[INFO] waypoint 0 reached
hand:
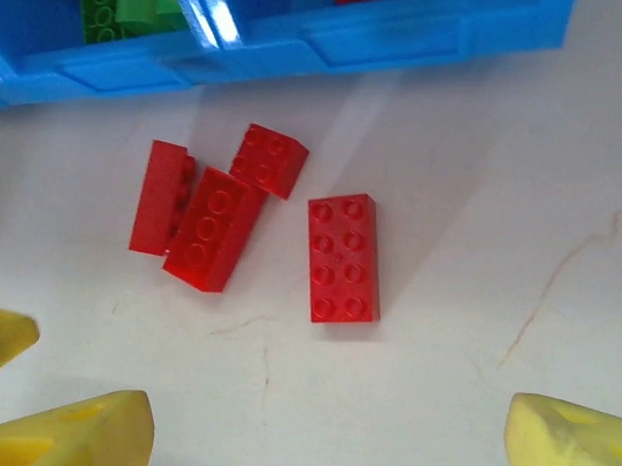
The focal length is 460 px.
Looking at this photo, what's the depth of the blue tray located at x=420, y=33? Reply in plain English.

Around 8.0 inches.

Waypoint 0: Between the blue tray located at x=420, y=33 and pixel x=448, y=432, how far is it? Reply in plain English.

approx 7.3 inches

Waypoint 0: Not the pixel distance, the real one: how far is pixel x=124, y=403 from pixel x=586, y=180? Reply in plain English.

8.4 inches

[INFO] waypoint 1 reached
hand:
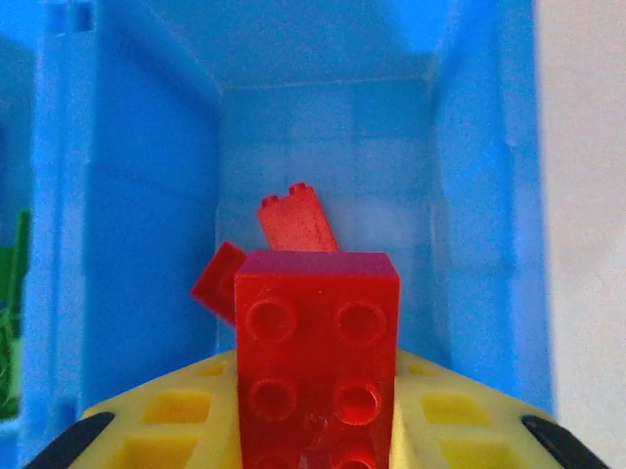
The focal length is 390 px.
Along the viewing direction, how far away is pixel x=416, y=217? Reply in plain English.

Roughly 8.5 inches from the viewpoint.

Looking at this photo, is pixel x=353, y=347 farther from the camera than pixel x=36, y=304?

no

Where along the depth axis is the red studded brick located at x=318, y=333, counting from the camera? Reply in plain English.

Approximately 2.8 inches.

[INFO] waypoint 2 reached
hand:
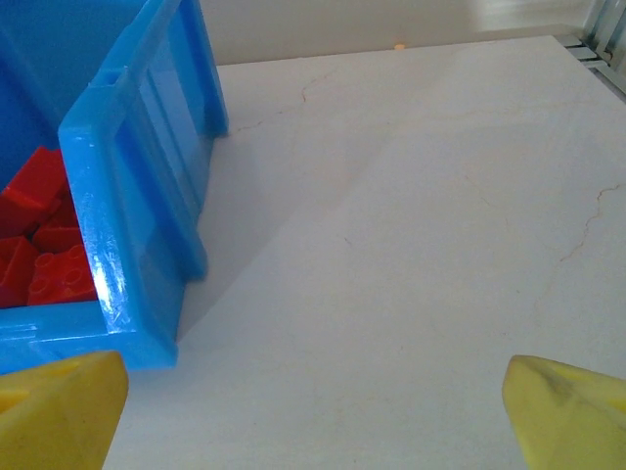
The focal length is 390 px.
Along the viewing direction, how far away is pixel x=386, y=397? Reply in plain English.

6.4 inches or so.

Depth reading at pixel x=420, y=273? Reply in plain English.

Depth: 7.9 inches.

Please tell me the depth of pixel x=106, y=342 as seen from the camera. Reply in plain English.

About 5.3 inches.

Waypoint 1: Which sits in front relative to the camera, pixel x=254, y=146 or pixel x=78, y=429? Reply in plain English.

That's pixel x=78, y=429.

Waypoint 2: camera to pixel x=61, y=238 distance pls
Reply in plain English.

Its depth is about 8.2 inches.

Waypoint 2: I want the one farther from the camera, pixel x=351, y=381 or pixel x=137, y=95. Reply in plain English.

That's pixel x=351, y=381.

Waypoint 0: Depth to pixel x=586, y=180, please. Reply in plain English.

Pixel x=586, y=180 sits about 8.3 inches away.

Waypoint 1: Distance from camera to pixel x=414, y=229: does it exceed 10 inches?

no

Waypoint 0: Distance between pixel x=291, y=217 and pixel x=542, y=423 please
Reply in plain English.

~7.8 inches

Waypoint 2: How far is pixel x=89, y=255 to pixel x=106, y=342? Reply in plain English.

Roughly 1.3 inches.

